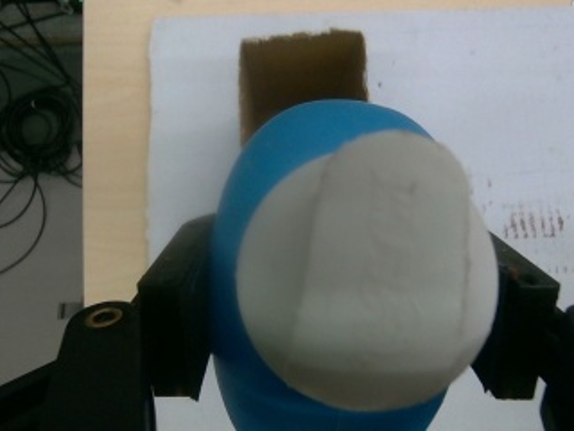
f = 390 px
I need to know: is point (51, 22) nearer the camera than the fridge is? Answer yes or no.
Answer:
Not in frame
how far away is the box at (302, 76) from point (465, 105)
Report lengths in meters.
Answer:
0.223 meters
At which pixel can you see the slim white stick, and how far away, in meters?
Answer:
Not in frame
